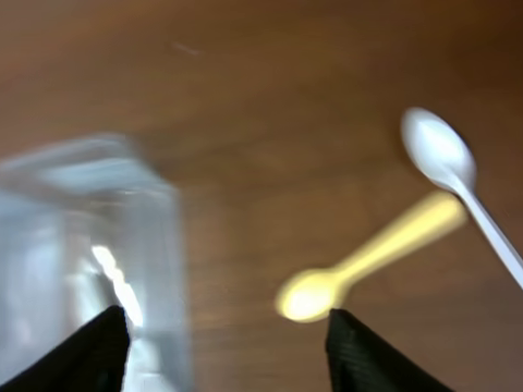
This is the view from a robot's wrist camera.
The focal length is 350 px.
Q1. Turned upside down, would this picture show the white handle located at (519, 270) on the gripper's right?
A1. no

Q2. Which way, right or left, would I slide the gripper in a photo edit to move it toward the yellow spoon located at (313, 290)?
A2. right

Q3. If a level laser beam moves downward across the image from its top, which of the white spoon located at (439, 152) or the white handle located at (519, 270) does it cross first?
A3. the white spoon

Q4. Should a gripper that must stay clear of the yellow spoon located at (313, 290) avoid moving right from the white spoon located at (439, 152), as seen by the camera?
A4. no

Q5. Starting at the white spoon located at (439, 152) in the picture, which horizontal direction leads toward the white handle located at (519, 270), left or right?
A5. right

